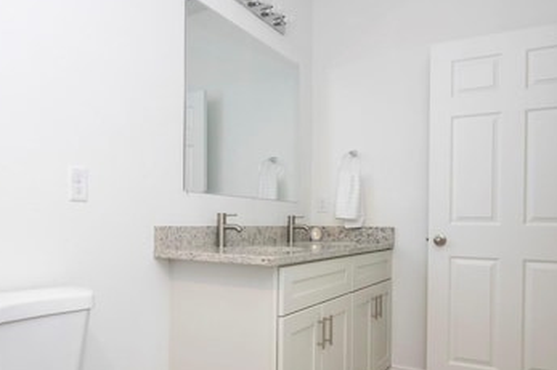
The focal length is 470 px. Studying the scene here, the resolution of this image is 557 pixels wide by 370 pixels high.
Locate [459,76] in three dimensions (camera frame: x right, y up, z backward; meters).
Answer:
(0.91, 0.55, -2.65)

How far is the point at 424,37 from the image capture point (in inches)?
113

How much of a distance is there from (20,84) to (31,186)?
299 mm

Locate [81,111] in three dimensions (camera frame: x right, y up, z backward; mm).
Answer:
(-651, 243, -1487)

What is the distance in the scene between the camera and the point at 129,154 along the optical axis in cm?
167

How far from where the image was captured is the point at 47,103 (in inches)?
54.0

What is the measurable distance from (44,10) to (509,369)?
2.58m

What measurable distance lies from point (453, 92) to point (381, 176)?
1.90ft

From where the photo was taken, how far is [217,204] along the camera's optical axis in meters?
2.15

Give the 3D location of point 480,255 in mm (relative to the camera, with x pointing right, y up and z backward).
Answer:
(1003, -369, -2552)

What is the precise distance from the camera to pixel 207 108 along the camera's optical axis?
7.05 ft

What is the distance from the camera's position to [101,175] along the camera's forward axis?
60.9 inches

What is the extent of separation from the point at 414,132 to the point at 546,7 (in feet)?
2.71

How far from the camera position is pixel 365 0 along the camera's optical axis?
3038 mm

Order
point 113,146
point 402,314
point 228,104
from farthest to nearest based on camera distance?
point 402,314 > point 228,104 > point 113,146

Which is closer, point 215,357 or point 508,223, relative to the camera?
point 215,357

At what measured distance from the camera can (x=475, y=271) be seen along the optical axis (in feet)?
8.39

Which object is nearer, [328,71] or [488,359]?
[488,359]

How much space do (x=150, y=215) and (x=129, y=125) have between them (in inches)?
13.7

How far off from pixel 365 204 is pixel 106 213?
1746mm

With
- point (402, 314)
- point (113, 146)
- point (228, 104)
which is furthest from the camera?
point (402, 314)

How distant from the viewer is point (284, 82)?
282cm

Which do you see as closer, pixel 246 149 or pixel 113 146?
pixel 113 146
